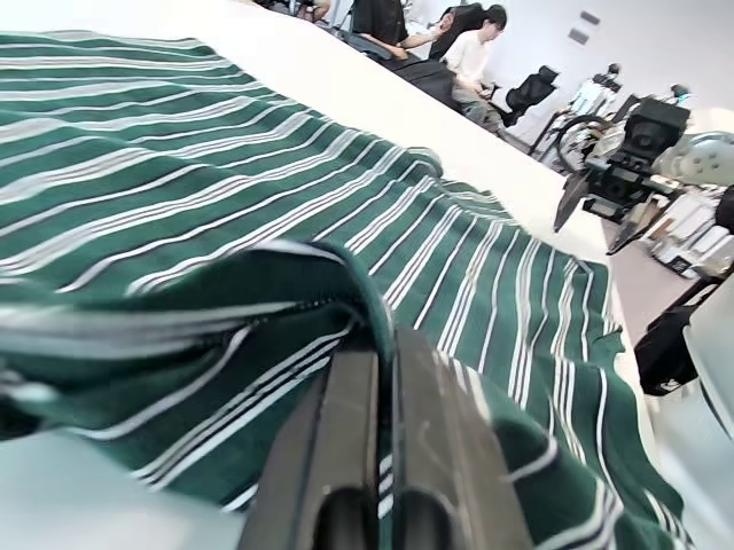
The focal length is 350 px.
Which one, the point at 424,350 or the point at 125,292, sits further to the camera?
the point at 125,292

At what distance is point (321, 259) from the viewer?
0.282ft

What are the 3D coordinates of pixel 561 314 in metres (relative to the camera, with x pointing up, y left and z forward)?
(-0.010, -0.131, 0.246)

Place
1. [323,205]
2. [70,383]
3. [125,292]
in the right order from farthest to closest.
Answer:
1. [323,205]
2. [125,292]
3. [70,383]

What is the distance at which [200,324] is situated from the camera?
0.268 feet

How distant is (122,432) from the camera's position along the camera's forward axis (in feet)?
0.227

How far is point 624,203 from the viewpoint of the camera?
1.082 ft

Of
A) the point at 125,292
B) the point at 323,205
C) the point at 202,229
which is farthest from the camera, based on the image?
the point at 323,205

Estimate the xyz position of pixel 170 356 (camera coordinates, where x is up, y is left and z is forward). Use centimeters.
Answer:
(-1.3, 4.6, 7.8)

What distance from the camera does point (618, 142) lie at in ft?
1.010

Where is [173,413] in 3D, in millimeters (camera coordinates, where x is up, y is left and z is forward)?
(-24, 43, 75)

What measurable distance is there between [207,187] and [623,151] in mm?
339

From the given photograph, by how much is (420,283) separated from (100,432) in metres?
0.161

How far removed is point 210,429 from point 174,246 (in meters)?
0.096

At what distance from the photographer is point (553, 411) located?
0.166 m

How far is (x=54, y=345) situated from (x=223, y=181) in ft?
0.480

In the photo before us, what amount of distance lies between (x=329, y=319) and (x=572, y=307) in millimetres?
235

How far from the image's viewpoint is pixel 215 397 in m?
0.080

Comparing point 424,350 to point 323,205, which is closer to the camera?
point 424,350

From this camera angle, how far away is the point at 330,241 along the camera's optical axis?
197 mm

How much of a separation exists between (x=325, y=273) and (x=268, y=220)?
0.115 metres

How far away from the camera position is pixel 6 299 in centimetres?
8.7

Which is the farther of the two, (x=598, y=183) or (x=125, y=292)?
(x=598, y=183)
